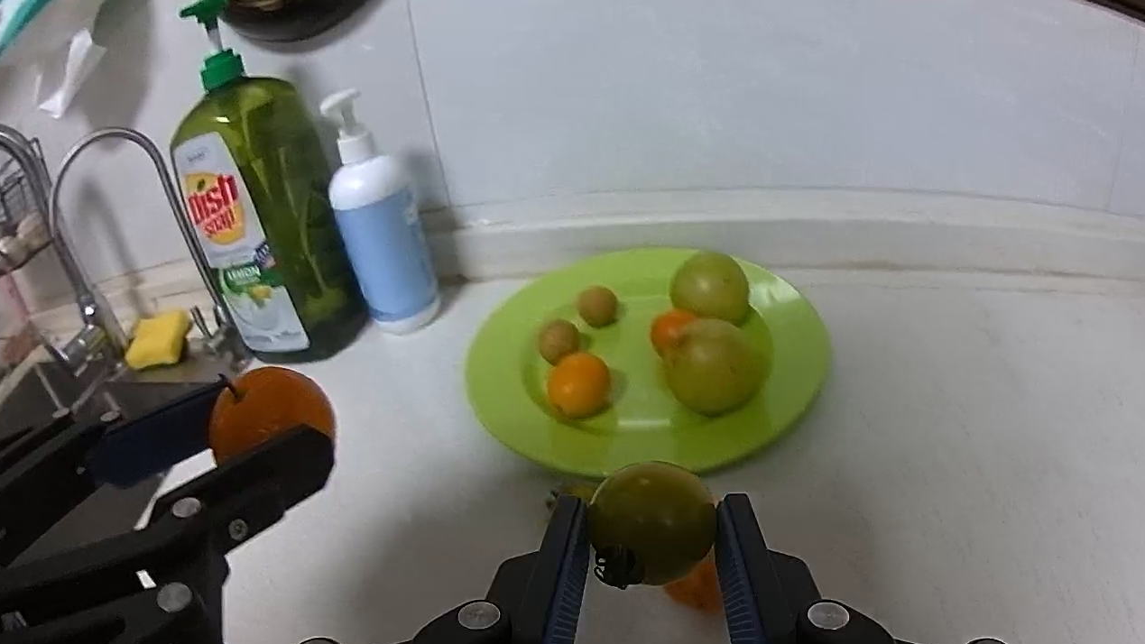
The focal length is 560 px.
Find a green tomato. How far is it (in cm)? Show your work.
Location: (711, 283)
Edge pixels: (673, 278), (748, 292)
Size in pixels = √((748 − 673)² + (292 − 278)²) = 76 px
Physical size ≈ 4.7 cm
Distance = focal length × physical size / size in pixels = 560 × 4.7 / 76 = 34.6 cm
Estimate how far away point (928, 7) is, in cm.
30.0
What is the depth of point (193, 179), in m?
0.276
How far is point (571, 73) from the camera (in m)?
0.359
